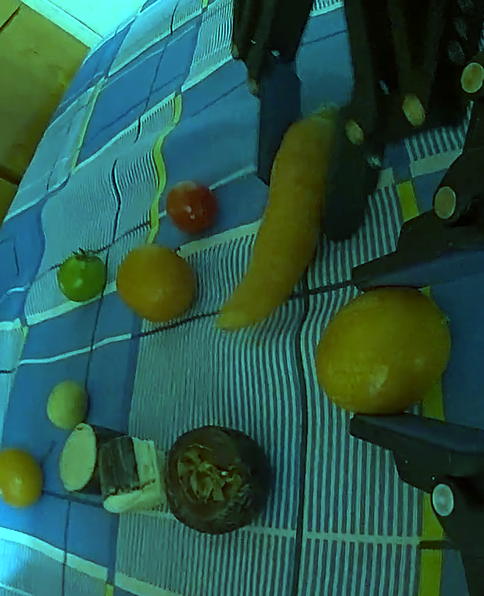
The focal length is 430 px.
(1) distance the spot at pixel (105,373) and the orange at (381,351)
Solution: 7.1 in.
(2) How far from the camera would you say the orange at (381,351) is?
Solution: 4.1 in.
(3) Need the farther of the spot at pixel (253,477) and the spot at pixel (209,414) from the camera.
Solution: The spot at pixel (209,414).
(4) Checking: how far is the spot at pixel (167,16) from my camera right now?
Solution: 17.9 in.
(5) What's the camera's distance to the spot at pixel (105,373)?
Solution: 9.4 in.
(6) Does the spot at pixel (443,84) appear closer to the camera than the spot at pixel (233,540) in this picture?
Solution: Yes.
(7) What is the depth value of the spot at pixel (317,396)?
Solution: 5.8 in.
